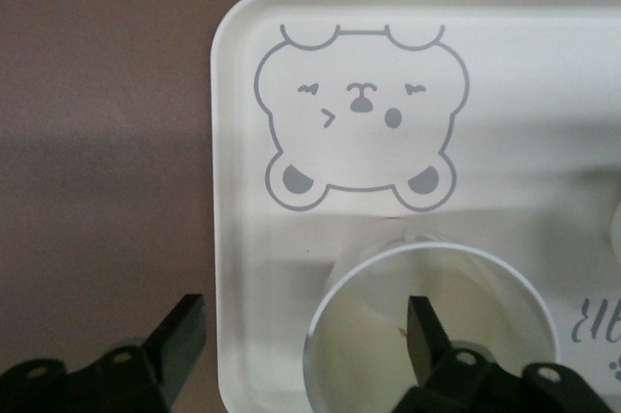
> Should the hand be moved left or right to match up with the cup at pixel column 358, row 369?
right
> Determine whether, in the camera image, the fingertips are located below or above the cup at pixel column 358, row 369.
above
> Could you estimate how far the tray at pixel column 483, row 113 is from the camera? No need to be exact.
approx. 192 millimeters
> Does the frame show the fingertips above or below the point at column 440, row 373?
above
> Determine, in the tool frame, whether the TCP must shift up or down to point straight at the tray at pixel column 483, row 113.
up
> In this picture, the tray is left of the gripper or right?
right
